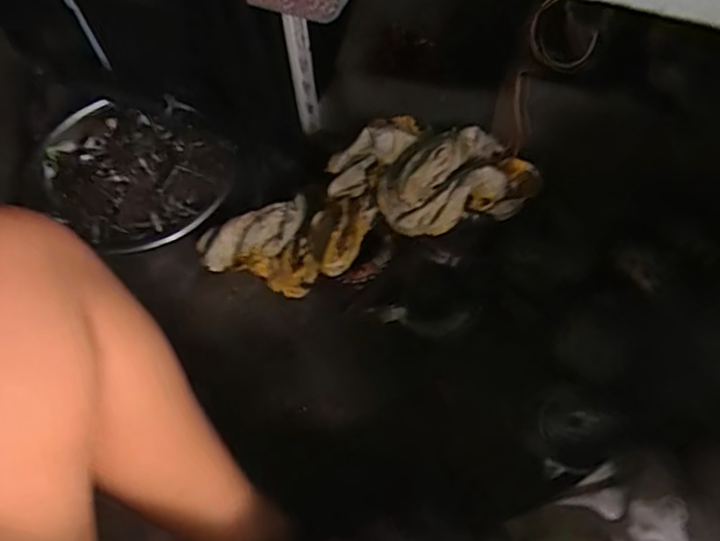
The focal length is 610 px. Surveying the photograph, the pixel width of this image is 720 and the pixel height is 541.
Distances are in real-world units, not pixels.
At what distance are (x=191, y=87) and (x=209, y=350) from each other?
0.408 metres

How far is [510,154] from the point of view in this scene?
693 mm

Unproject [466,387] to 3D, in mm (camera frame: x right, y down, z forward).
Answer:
(131, 144, 746)

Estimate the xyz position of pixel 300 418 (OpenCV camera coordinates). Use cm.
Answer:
(-7.4, 18.5, 76.0)

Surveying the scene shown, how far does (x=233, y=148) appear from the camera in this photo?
874 mm

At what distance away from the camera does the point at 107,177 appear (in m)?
0.822

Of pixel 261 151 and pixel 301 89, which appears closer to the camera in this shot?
pixel 301 89

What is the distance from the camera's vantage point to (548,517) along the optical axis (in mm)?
652

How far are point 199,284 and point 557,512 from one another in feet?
1.753

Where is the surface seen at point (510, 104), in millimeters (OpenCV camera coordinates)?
(166, -183, 671)

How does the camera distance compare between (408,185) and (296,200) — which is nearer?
(408,185)

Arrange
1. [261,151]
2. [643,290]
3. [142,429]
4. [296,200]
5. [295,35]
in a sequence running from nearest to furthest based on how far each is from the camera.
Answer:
[142,429] < [643,290] < [295,35] < [296,200] < [261,151]

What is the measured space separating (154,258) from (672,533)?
68.3 cm

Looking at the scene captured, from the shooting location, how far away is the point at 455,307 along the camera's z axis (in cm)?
79.2

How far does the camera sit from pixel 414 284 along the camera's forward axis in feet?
2.627

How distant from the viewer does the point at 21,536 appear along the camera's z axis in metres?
0.361

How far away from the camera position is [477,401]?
2.408 feet

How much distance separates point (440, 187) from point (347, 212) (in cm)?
12.4

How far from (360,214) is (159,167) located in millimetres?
285

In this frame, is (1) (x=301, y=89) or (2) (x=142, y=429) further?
(1) (x=301, y=89)

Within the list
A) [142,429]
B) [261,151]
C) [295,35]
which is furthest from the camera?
[261,151]

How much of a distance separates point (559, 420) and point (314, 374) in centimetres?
30.2

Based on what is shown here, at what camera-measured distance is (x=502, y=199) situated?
73.0 cm
